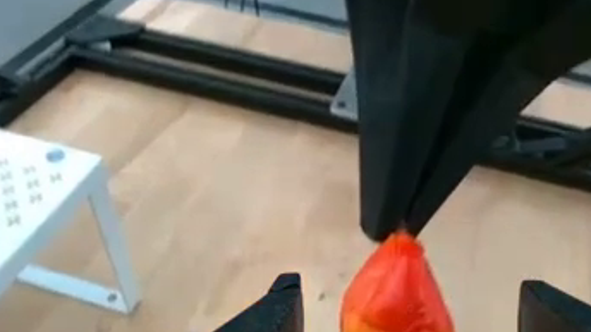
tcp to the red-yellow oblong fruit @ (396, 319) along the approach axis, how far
13 millimeters.
